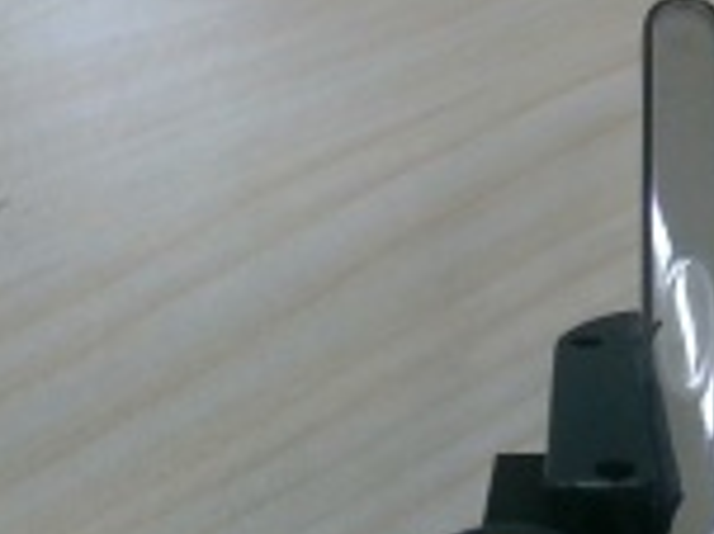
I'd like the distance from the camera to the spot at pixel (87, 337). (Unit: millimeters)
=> Around 181 millimeters
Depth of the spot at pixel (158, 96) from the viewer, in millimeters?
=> Around 211 millimeters
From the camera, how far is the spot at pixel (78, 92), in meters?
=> Around 0.214 meters
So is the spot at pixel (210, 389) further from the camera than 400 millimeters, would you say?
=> No
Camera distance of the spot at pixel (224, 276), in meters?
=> Around 0.185 meters
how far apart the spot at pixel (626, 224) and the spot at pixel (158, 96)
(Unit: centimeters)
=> Around 9.2 centimeters
